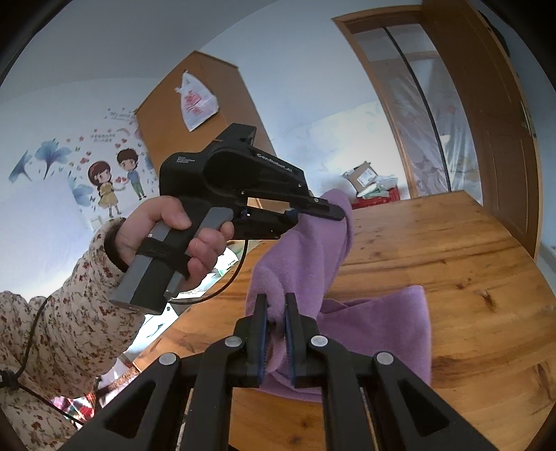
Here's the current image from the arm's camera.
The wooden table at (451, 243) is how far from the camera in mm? 322
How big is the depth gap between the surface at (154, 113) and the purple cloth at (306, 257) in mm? 1077
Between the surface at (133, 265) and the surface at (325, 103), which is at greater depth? surface at (325, 103)
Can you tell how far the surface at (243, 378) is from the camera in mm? 67
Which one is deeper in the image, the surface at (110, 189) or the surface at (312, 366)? surface at (110, 189)
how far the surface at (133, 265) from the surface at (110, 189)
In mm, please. 1604
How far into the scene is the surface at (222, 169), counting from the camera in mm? 166
